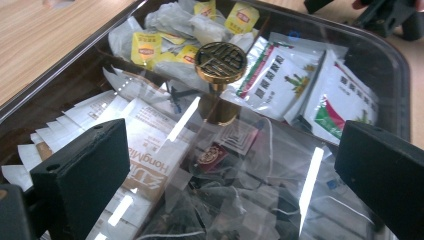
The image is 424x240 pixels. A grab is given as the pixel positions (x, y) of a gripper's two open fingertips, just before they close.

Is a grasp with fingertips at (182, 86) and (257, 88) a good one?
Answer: Yes

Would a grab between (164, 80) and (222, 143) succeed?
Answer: No

